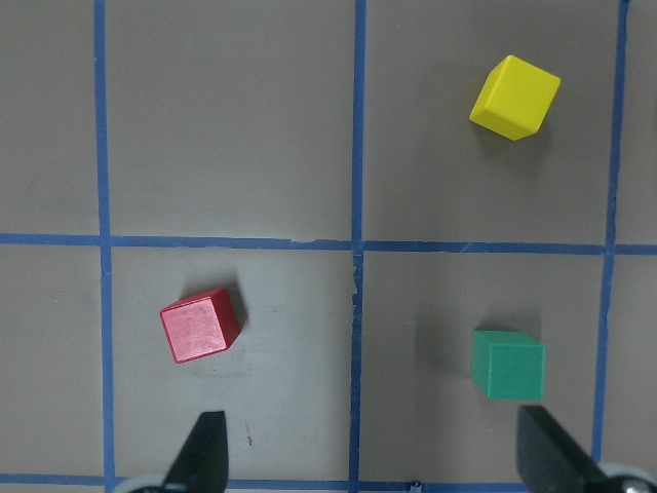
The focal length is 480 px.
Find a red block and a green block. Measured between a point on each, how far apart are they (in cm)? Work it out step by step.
Red block: pixel (201, 328), depth ≈ 40.9 cm
Green block: pixel (507, 356), depth ≈ 41.5 cm
Gap in the image plane ≈ 26.6 cm
Depth gap = 41.5 − 40.9 = 0.6 cm
Total distance = √(gap in the image plane² + depth gap²) = √(26.6² + 0.6²) = 26.6 cm
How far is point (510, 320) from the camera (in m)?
0.46
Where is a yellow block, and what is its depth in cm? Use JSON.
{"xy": [518, 91], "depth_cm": 39.8}
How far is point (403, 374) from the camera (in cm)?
46.8
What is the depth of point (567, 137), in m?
0.45
